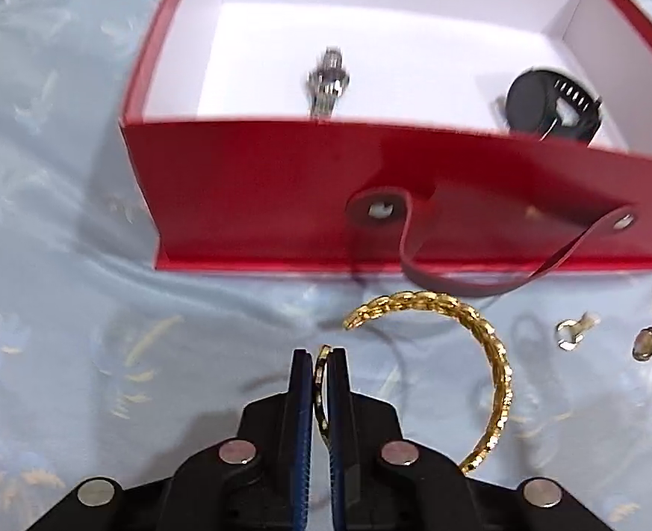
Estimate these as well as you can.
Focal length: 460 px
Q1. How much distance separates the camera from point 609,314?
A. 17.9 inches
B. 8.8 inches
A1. B

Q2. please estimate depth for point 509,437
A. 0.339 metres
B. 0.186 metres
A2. B

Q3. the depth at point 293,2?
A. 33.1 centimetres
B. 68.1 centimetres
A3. A

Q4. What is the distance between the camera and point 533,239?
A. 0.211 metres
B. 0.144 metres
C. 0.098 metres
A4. A

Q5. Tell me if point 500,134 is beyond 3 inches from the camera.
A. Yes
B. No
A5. A

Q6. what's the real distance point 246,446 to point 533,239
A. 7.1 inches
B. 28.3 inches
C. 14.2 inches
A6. A

